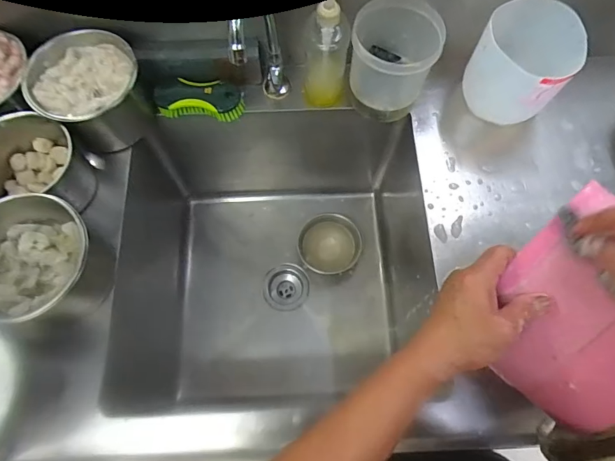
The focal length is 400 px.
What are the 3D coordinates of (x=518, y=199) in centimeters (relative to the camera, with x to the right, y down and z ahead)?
(36.0, -5.3, 68.3)

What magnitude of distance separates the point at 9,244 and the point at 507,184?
0.767 m

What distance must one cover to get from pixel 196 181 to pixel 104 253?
394mm

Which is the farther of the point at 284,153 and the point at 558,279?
the point at 284,153

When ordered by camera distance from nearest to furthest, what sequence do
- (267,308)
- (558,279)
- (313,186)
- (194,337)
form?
(558,279) < (194,337) < (267,308) < (313,186)

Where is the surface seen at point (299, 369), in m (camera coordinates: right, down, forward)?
(-0.019, 0.323, 0.929)

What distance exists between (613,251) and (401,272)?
642 mm

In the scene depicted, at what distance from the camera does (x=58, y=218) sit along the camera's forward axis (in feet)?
1.805

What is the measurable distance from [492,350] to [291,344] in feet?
2.155

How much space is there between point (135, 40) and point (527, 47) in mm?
646

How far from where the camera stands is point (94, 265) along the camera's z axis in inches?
23.98

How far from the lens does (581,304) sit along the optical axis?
381 millimetres

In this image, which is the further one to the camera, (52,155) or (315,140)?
(315,140)

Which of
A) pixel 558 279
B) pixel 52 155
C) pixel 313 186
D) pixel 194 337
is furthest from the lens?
pixel 313 186

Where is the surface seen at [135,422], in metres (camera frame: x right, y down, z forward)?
(-0.243, 0.271, 0.564)

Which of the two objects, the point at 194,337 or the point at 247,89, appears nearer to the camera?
the point at 247,89

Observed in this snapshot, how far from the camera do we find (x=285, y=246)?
3.562 ft

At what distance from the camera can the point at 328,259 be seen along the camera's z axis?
39.14 inches

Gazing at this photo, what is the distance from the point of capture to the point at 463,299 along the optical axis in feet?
1.235

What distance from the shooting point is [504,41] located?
657mm

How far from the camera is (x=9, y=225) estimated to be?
21.64 inches

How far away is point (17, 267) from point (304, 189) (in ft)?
2.317

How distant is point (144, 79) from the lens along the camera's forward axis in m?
0.693
